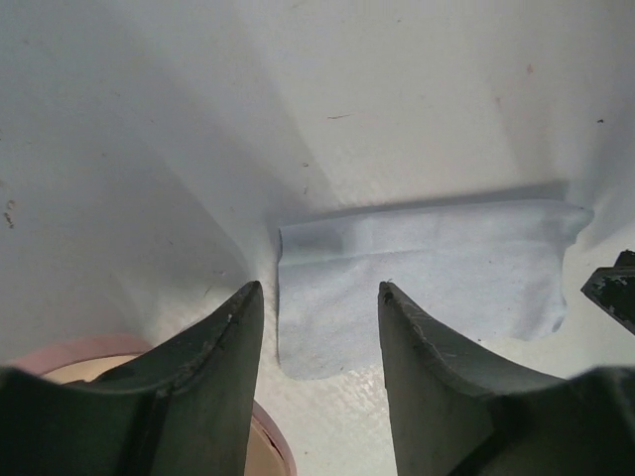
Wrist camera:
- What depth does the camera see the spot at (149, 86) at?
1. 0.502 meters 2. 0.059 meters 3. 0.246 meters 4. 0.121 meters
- 4
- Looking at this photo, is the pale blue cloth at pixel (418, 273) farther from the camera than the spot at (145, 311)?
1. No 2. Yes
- 2
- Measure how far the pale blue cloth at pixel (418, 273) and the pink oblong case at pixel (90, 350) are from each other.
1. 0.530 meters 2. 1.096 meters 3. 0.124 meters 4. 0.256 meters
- 3
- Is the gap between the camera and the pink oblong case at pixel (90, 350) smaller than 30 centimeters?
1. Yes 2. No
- 1
